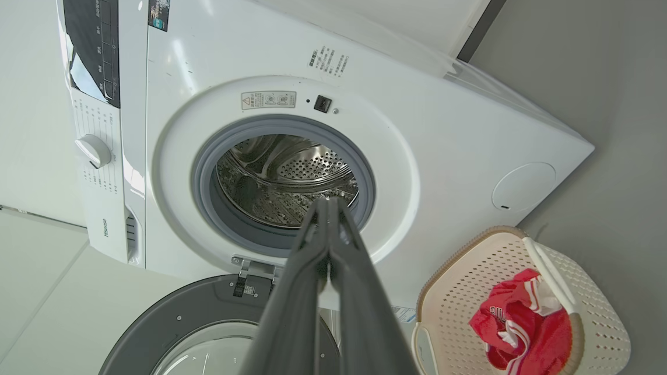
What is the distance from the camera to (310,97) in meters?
0.424

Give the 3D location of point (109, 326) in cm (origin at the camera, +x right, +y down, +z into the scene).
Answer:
(-88.7, 55.2, 107.2)

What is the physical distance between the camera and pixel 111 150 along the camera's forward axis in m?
0.454

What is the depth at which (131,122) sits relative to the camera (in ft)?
1.384

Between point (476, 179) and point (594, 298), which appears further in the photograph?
point (476, 179)

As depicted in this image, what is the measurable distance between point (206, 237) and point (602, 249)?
0.722 metres

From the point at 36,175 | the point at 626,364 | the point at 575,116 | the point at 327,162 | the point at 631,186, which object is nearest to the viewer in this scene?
the point at 626,364

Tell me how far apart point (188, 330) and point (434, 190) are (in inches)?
21.04

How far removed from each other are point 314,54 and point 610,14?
60.9 centimetres

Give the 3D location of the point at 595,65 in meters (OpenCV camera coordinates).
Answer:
(0.504, -0.235, 0.553)

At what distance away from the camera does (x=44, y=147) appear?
1.068 metres

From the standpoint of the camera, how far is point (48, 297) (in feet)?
3.492

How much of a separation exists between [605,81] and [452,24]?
0.492 meters

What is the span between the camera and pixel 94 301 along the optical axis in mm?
1122

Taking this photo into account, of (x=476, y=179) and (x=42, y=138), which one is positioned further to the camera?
(x=42, y=138)

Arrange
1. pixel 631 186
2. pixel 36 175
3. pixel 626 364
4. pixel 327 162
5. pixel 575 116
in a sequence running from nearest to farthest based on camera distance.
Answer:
pixel 626 364 → pixel 631 186 → pixel 575 116 → pixel 327 162 → pixel 36 175

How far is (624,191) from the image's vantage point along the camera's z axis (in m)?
0.455

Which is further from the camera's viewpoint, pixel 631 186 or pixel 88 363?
pixel 88 363

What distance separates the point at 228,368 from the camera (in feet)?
1.738

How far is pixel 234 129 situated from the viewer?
44.8cm

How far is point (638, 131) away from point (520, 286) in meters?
0.312

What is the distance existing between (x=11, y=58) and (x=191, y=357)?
3.771ft

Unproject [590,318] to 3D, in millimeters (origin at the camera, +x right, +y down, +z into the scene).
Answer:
(314, 160, 346)
